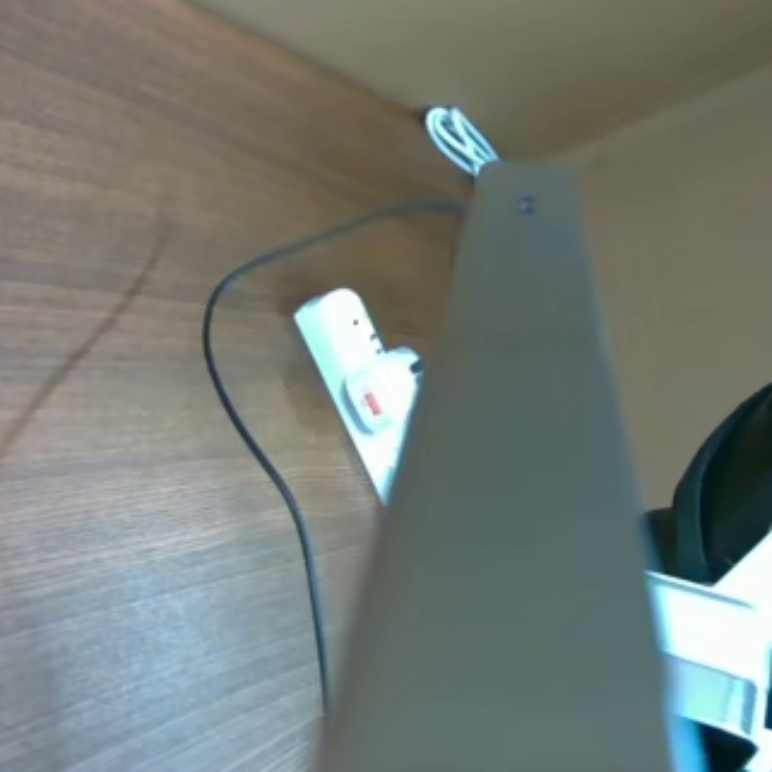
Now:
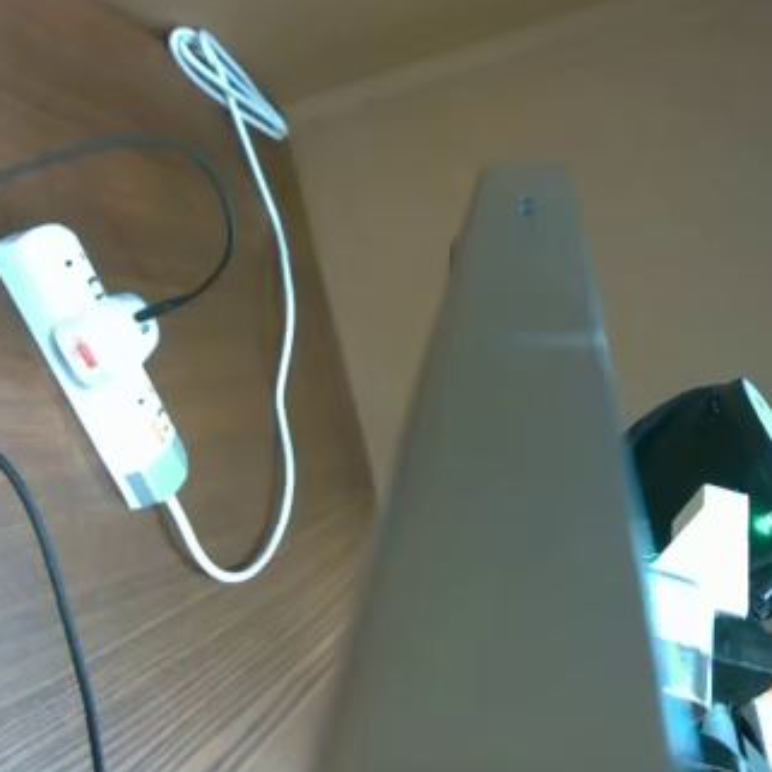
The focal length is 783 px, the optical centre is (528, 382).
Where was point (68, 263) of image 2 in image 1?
[355, 322]
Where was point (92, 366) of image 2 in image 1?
[377, 414]
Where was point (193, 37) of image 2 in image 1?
[446, 115]
